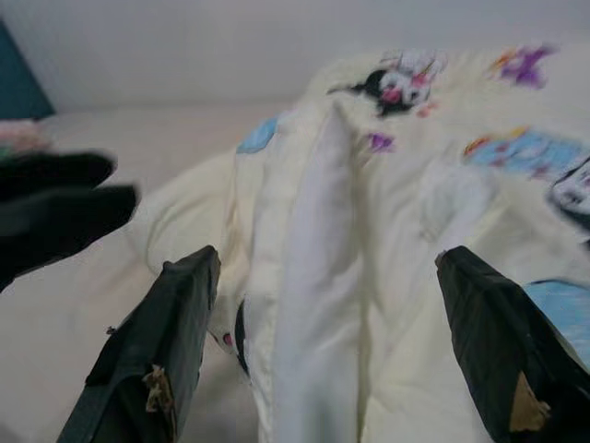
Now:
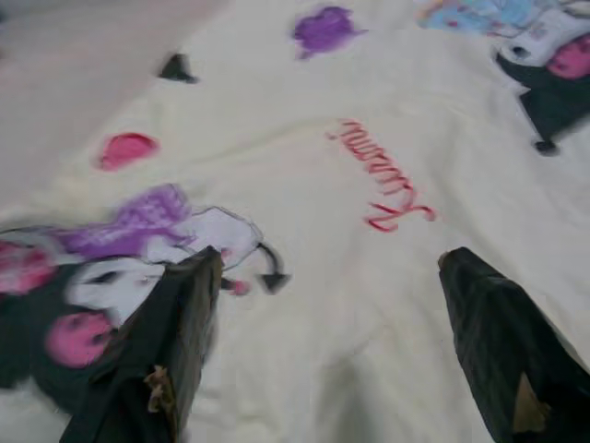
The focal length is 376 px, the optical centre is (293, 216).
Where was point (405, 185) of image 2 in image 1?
hidden
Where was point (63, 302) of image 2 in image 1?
out of view
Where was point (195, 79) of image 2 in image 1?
hidden
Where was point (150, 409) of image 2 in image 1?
on the gripper
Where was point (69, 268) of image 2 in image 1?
hidden
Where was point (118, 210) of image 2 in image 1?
hidden
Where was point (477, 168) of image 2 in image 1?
hidden
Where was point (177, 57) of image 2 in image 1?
hidden
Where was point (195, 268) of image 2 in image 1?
on the gripper
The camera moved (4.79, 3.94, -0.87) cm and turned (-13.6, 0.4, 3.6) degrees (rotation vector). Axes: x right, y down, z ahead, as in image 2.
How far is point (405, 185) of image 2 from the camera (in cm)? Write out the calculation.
Match in image 1: hidden, so can't triangulate
Depth by eye ~ 29.0 cm
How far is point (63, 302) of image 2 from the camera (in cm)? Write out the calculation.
Match in image 1: out of view, so can't triangulate
Depth by eye ~ 27.3 cm
